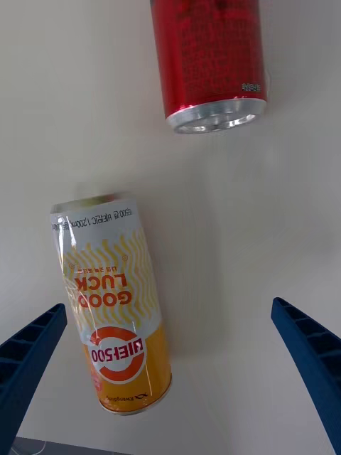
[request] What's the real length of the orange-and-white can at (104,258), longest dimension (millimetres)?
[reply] about 131 millimetres
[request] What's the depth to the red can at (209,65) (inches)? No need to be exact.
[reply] about 5 inches
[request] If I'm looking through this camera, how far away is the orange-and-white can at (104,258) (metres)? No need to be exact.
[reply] about 0.15 metres
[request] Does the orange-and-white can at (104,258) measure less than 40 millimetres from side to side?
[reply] no
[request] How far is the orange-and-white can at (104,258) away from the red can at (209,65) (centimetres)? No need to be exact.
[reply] about 11 centimetres
